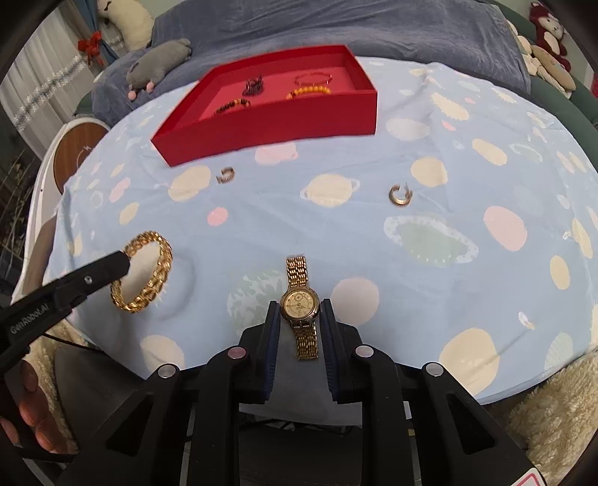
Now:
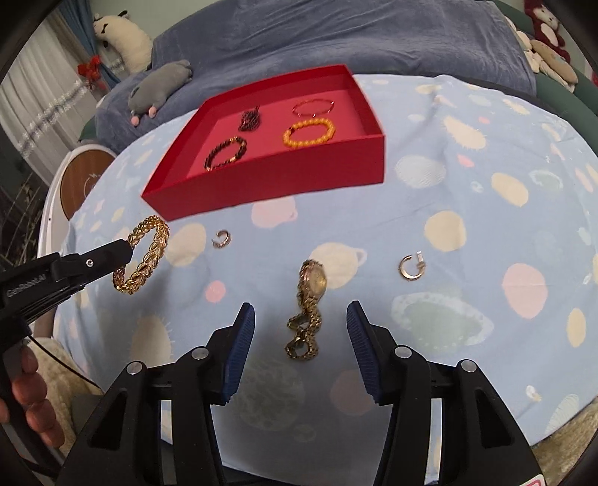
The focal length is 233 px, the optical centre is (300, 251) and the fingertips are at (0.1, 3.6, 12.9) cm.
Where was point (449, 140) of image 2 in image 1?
[435, 109]
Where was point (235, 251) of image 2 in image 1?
[238, 183]
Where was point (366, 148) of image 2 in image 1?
[360, 101]
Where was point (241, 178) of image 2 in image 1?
[248, 123]
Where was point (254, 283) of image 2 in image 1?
[256, 205]
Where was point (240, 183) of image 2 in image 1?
[246, 128]
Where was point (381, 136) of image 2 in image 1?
[374, 92]
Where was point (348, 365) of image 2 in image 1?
[347, 273]
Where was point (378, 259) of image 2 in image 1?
[369, 187]
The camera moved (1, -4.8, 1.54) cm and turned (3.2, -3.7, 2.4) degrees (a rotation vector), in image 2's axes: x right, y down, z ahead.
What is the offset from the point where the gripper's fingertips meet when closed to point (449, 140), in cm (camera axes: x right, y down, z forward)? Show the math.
Match in image 1: (435, 109)
Lens distortion: too large to triangulate
Estimated depth: about 18.8 cm
Right of the camera: about 15.9 cm
Down from the camera: about -11.8 cm
From the fingertips = (right, down, depth) - fingertips = (15.9, -11.8, 18.8) - (0.1, 3.6, 12.9) = (15.8, -15.4, 5.9) cm
Between the fingers? no
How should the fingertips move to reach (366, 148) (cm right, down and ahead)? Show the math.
Match in image 1: (360, 101)
Lens distortion: too large to triangulate
Estimated depth: about 15.5 cm
Right of the camera: about 4.9 cm
Down from the camera: about -7.6 cm
From the fingertips = (right, down, depth) - fingertips = (4.9, -7.6, 15.5) - (0.1, 3.6, 12.9) = (4.8, -11.2, 2.6) cm
Between the fingers? no
